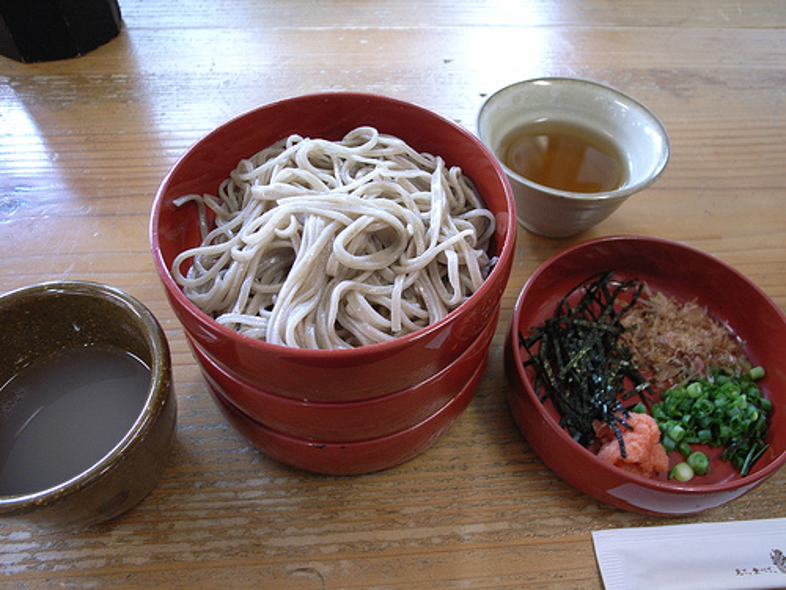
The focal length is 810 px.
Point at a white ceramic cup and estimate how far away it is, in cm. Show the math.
Location: (580, 114)
Endpoints: (477, 121), (662, 170)
Size in the image = √((662 - 477)² + (170 - 121)²) = 191 px
Actual size ≈ 9.0 cm
Depth = focal length × actual size / size in the image = 810 × 9.0 / 191 = 38.2 cm
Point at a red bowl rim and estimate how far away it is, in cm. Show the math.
Location: (357, 350)
Endpoints: (153, 252), (514, 224)
Size in the image = √((514 - 153)² + (252 - 224)²) = 362 px
Actual size ≈ 11.5 cm
Depth = focal length × actual size / size in the image = 810 × 11.5 / 362 = 25.7 cm
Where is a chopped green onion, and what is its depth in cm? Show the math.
Location: (717, 417)
Endpoints: (653, 414), (767, 419)
Size in the image = √((767 - 653)² + (419 - 414)²) = 114 px
Actual size ≈ 4.4 cm
Depth = focal length × actual size / size in the image = 810 × 4.4 / 114 = 31.3 cm
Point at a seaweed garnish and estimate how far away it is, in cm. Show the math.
Location: (588, 357)
Endpoints: (585, 446), (590, 277)
Size in the image = √((590 - 585)² + (446 - 277)²) = 169 px
Actual size ≈ 6.8 cm
Depth = focal length × actual size / size in the image = 810 × 6.8 / 169 = 32.6 cm
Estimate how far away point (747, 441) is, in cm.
30.8
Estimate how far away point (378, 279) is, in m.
0.286
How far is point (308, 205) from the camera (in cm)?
28.9
